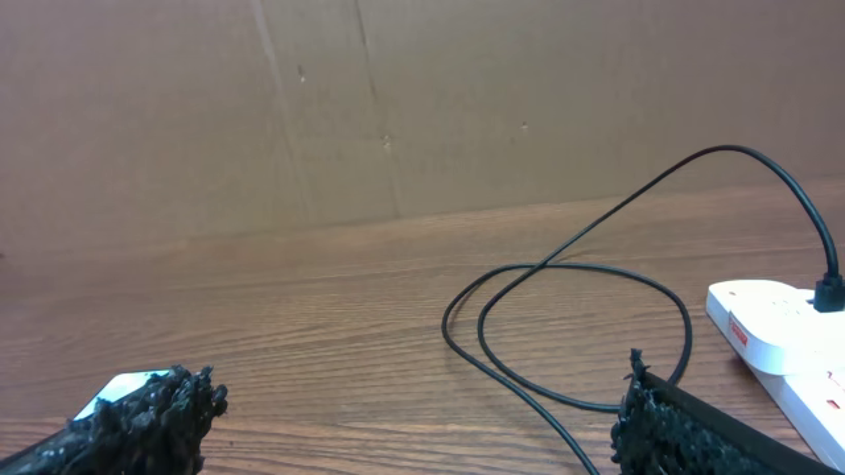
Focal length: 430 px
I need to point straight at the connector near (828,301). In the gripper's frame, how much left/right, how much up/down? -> Shift 24 centimetres to the right and 7 centimetres down.
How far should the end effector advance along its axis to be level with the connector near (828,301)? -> The connector near (828,301) is 15 centimetres ahead.
